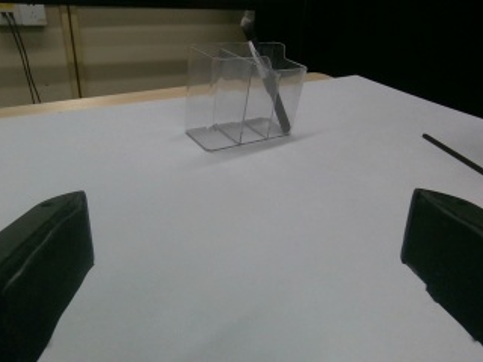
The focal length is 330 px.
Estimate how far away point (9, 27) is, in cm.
118.6
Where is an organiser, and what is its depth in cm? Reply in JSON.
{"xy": [243, 79], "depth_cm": 33.1}
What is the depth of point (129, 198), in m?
0.280
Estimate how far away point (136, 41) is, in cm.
148.3
